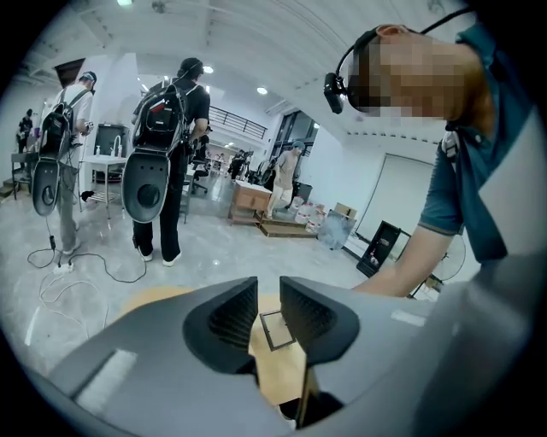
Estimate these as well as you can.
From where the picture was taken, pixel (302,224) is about 3.19 m away.
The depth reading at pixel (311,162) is 4.27 m.
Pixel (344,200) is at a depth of 3.23 m.
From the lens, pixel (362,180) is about 2.83 m away.
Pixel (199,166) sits 2.24 m from the camera.
